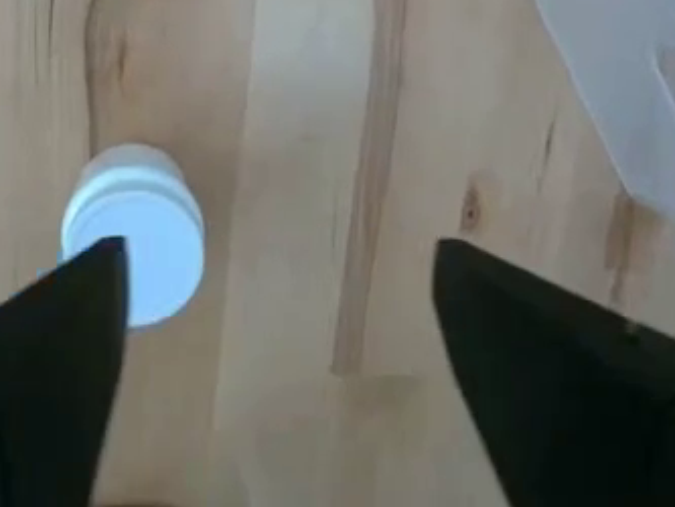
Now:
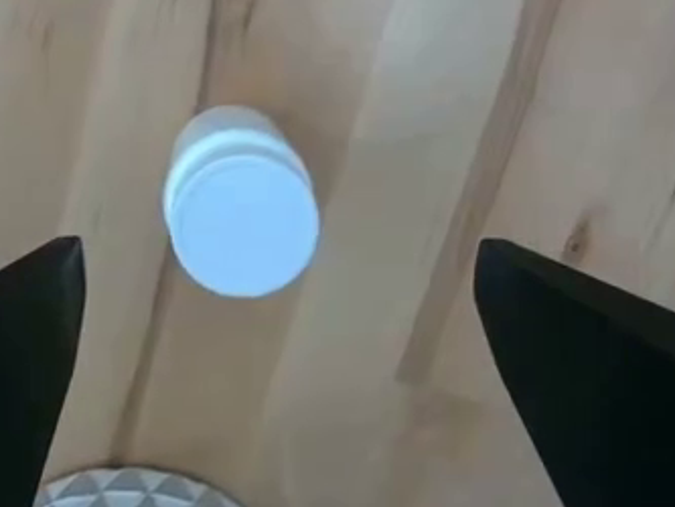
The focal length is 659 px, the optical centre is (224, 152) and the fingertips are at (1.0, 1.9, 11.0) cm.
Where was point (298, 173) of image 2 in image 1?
[180, 200]
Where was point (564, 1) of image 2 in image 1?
out of view
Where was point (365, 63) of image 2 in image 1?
[241, 81]
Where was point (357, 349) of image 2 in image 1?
[288, 350]
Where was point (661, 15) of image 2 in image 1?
out of view
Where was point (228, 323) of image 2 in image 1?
[156, 349]
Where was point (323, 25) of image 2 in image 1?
[195, 52]
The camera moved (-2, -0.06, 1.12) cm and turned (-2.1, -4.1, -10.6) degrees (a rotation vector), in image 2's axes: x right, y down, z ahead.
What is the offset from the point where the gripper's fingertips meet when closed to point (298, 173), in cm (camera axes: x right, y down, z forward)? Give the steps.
Match in image 1: (180, 200)
Lens distortion: small
With the camera's turn undone = (180, 200) rotated by (2.1, 4.1, 10.6) degrees = (221, 171)
Parallax in x = 221 − 298 = -77 px
Pixels from centre = 221 − 224 = -3 px
Depth = (focal length × move right − pixels from centre × move ahead) ÷ parallax = (659 × (-2) − (-3) × 1.12) ÷ (-77) = (-1318 − (-3.36)) ÷ (-77) = -1314.64 ÷ (-77) = 17.1 cm
Right of the camera = (x − centre x) × depth ÷ focal length = (298 − 224) × 17.1 ÷ 659 = 1.9 cm
Down from the camera = (y − centre y) × depth ÷ focal length = (173 − 152) × 17.1 ÷ 659 = 0.5 cm
Offset = (right, down, depth) − fingertips = (1.9, 0.5, 17.1) − (1.0, 1.9, 11.0) = (0.9, -1.4, 6.1) cm
Between the fingers? no
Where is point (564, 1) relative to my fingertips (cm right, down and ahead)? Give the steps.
Match in image 1: out of view, so can't triangulate
Depth ≈ 22.2 cm
Right of the camera ≈ 11.6 cm
Down from the camera ≈ -5.2 cm
Offset = (right, down, depth) − fingertips = (11.6, -5.2, 22.2) − (1.0, 1.9, 11.0) = (10.6, -7.1, 11.2) cm
Between the fingers? no
